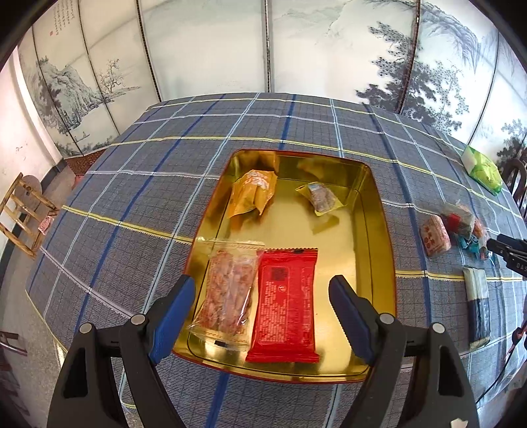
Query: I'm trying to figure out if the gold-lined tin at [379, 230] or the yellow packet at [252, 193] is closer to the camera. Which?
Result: the gold-lined tin
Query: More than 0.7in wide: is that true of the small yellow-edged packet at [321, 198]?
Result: yes
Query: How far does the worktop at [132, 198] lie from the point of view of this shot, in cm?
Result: 27.7cm
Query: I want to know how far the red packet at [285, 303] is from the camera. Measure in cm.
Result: 16.9cm
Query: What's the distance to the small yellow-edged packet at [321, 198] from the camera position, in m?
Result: 0.227m
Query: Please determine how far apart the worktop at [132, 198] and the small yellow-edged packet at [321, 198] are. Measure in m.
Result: 0.283m
